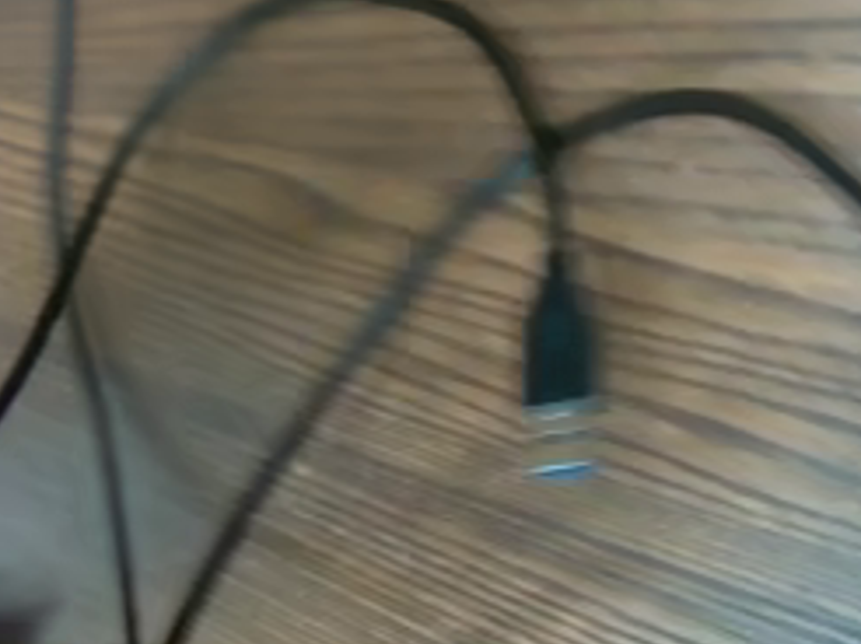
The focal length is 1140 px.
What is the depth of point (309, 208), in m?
0.30
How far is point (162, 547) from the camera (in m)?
0.35
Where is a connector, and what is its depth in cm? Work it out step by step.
Pixel: (558, 337)
Edges: (560, 253), (560, 477)
Apparent size = 477 - 253 = 224 px
True size ~ 5.2 cm
Distance from the camera = focal length * true size / apparent size = 1140 * 5.2 / 224 = 26.5 cm
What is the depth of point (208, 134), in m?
0.31
